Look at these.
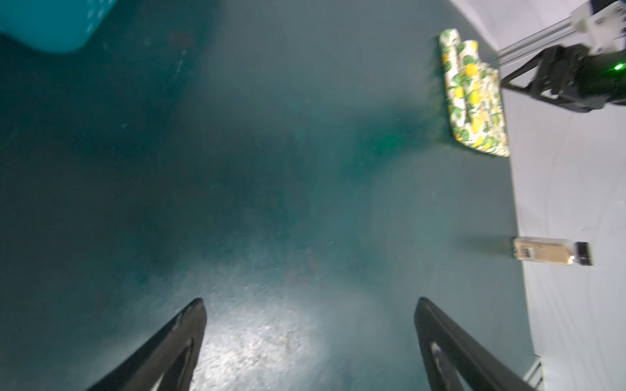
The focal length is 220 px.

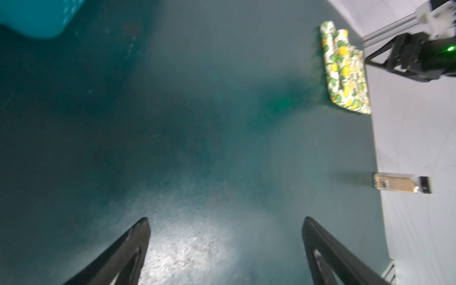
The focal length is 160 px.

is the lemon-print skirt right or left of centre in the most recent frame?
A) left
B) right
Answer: B) right
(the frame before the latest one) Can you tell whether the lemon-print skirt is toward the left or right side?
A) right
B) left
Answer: A) right
